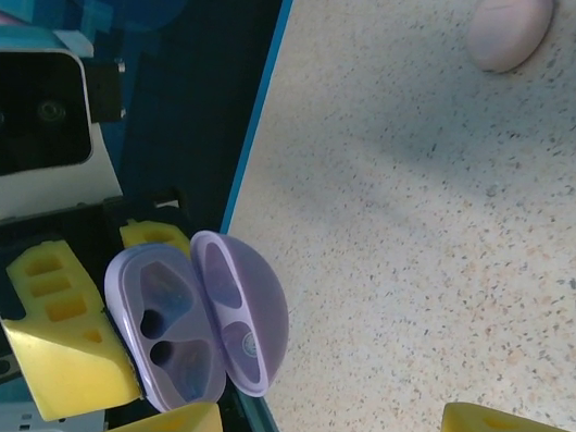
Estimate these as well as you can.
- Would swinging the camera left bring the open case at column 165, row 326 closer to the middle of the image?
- Yes
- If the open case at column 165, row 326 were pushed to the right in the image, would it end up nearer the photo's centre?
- Yes
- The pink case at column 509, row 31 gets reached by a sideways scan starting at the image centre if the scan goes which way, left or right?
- Right
